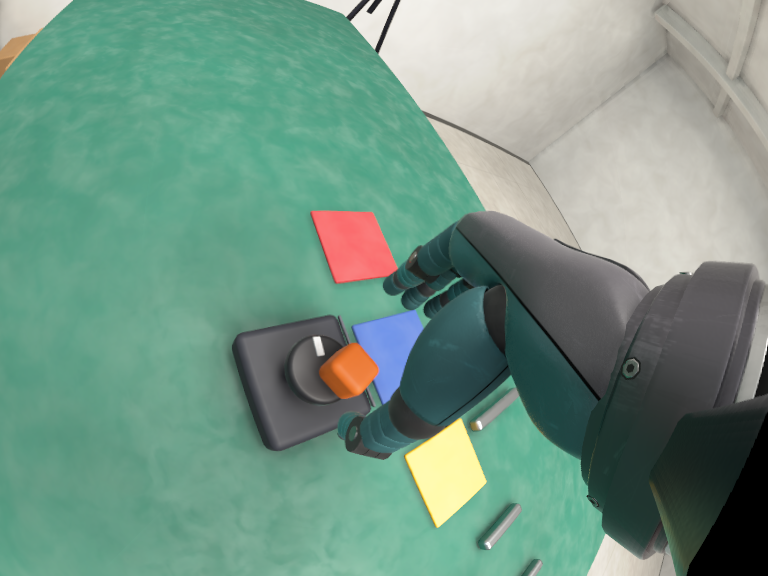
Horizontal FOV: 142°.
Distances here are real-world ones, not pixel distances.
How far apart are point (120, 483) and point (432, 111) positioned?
3.502 m

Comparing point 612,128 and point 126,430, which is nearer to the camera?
point 126,430

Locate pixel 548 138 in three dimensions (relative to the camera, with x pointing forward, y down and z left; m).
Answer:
(4.144, -2.428, -2.672)

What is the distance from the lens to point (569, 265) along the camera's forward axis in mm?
64

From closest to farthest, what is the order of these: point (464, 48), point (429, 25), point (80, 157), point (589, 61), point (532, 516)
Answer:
point (80, 157), point (532, 516), point (429, 25), point (464, 48), point (589, 61)

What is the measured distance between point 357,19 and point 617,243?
4534mm

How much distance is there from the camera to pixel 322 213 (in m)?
0.372

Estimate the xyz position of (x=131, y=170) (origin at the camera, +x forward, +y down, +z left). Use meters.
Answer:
(0.244, -0.129, 0.278)

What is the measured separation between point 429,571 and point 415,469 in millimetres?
130

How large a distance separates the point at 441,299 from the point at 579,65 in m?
4.362

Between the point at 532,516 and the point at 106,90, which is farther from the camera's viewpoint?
the point at 532,516

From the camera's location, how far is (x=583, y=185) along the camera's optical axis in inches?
160.17

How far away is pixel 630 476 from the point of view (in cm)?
3.0

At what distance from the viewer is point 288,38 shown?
1.868 feet

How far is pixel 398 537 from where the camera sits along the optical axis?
243mm

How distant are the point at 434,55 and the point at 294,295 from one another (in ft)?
9.287

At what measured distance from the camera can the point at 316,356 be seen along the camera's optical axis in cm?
22.0

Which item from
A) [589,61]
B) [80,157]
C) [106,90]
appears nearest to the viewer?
[80,157]

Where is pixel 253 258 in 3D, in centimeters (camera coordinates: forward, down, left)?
(29.7, -3.0, 13.3)

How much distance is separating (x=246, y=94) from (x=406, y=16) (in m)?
2.228

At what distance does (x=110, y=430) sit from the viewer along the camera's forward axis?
0.505 feet

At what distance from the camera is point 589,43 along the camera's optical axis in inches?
87.75

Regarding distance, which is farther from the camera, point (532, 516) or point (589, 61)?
point (589, 61)
